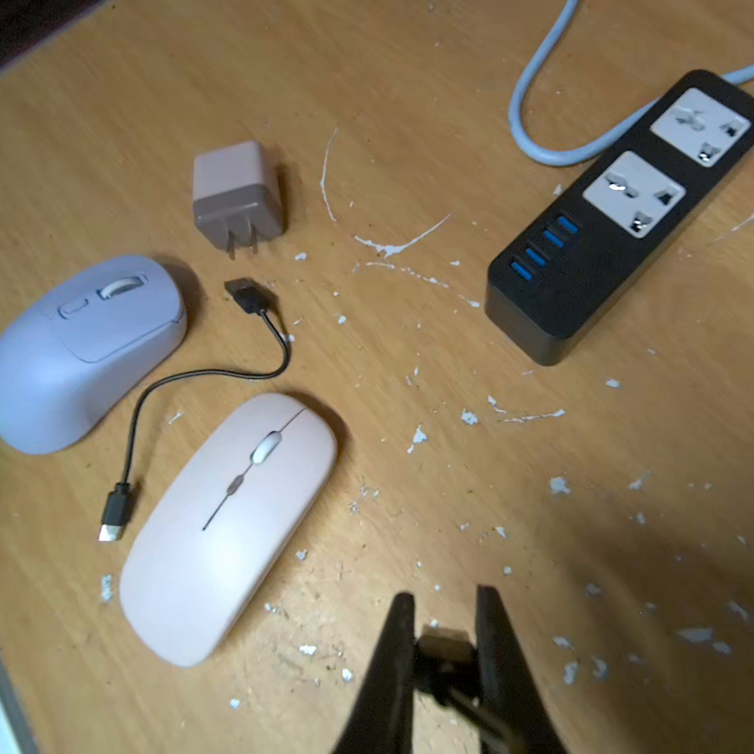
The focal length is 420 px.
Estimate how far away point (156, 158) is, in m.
0.27
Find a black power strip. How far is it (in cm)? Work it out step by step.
Location: (590, 244)
Opposite edges: (505, 332), (736, 87)
Apparent size = √((736 − 505)² + (332 − 87)²) = 337 px
Real size ≈ 16.1 cm
Depth = focal length × real size / apparent size = 420 × 16.1 / 337 = 20.1 cm
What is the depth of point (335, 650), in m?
0.18
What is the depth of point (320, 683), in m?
0.18
